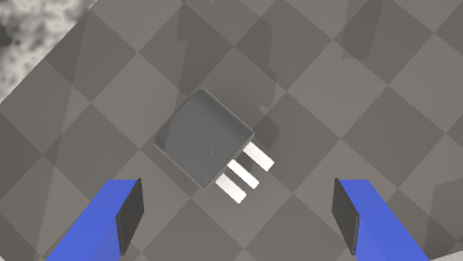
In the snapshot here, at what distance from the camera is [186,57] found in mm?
197

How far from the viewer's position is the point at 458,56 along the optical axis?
18.4 cm

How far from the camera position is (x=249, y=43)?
194mm

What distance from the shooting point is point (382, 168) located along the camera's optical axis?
0.18 m

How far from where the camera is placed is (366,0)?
0.19 m

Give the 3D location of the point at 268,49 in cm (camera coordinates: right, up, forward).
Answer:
(2.2, 4.6, 19.3)

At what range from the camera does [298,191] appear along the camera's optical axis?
186 mm

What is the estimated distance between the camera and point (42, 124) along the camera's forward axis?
0.20m

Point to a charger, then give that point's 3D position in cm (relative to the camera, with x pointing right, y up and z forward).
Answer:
(209, 144), at (-0.9, -0.6, 15.7)

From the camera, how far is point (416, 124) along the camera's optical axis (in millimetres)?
183
